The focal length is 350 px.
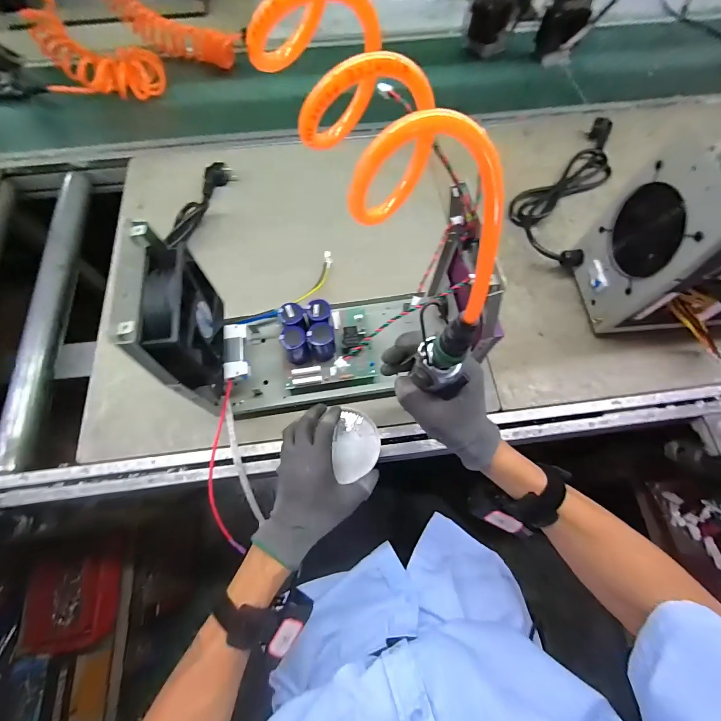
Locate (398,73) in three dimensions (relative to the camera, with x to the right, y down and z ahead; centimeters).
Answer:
(1.6, -12.1, 14.7)

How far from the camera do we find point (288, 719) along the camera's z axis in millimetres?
346

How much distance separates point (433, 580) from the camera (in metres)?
0.478

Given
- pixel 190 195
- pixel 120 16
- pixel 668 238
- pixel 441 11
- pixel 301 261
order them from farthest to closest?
pixel 441 11 → pixel 120 16 → pixel 190 195 → pixel 301 261 → pixel 668 238

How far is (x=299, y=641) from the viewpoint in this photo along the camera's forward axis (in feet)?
1.488

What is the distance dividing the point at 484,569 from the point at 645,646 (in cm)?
23.9

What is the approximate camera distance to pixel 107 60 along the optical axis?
72.6 cm

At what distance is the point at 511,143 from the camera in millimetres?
714

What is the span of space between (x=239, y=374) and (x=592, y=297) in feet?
1.747

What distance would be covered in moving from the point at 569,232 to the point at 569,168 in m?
0.157

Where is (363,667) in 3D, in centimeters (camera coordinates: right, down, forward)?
(0.3, 30.9, 35.1)

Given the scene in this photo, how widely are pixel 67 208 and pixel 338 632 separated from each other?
0.900 metres

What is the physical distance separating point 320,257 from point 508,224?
0.335 m

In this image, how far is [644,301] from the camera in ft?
1.476

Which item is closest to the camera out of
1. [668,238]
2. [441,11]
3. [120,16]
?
[668,238]

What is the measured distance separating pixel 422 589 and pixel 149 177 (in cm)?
86.8

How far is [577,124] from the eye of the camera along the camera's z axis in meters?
0.727

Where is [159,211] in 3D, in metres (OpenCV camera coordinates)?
(-0.397, -0.294, 0.687)

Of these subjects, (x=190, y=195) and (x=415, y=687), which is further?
(x=190, y=195)

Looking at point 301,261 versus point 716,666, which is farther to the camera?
point 301,261

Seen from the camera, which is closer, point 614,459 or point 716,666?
point 716,666

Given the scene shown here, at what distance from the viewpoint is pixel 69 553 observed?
72.3cm

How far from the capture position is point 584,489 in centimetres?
93.2
